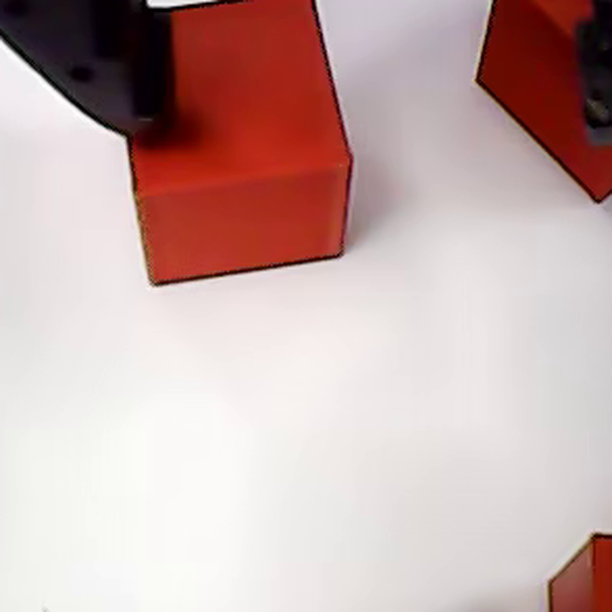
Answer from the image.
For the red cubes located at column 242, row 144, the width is 2 cm.
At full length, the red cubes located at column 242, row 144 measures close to 3 cm.
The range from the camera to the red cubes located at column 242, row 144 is 11 cm.
